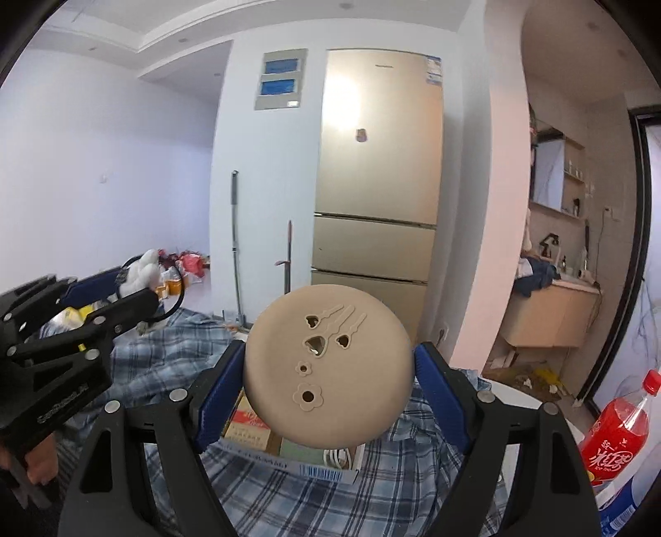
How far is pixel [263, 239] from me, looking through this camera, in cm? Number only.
168.7
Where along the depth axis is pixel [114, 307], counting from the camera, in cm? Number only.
10.0
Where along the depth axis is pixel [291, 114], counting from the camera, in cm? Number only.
140.7
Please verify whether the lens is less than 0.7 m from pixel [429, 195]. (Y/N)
N.
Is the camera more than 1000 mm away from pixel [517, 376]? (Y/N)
Y.
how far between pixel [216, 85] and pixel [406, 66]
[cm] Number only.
261.5
